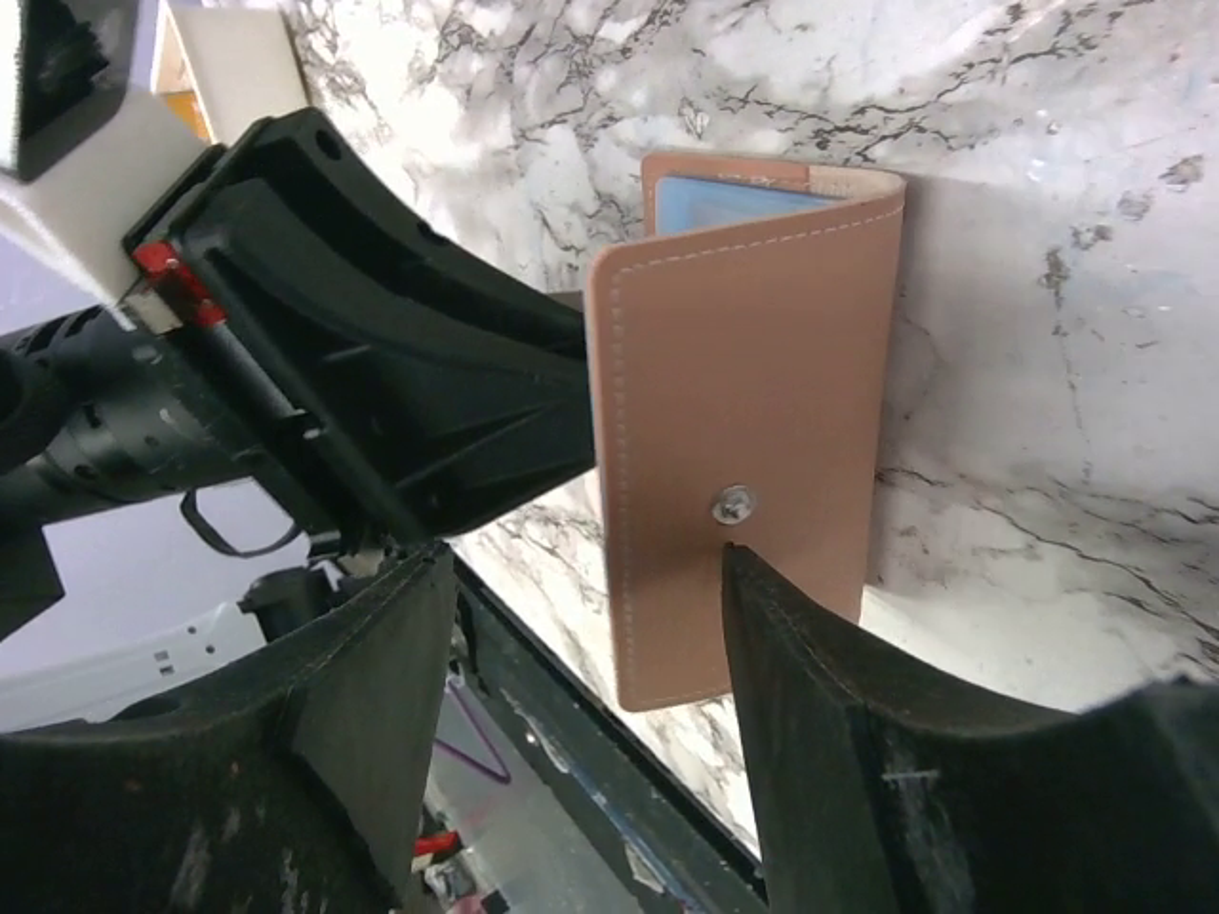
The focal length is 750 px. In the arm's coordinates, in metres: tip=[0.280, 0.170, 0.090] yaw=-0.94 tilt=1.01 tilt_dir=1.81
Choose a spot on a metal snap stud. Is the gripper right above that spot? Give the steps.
Metal snap stud: pixel (736, 507)
Going straight down, the gripper lands at: (846, 449)
Gap right in the picture: about 0.016 m (measured in the arm's xy plane; from this camera angle, the point appears left of the landing spot)
Gap up in the picture: about 0.012 m (measured in the arm's xy plane; from this camera angle, the point appears below the landing spot)
Picture right, in the arm's axes = (cos(yaw), sin(yaw)) = (cos(-0.94), sin(-0.94)) = (0.590, -0.808)
Picture up, in the arm's axes = (-sin(yaw), cos(yaw)) = (0.808, 0.590)
Move = gap right * picture right + gap up * picture up = 0.016 * (0.590, -0.808) + 0.012 * (0.808, 0.590) = (0.019, -0.006) m
Goal = tip + move = (0.280, 0.170) + (0.019, -0.006) = (0.299, 0.164) m
Length of the move = sqrt(0.019^2 + (-0.006)^2) = 0.01992 m
Lined up (within 0.02 m)? 0.01992 < 0.02, so yes
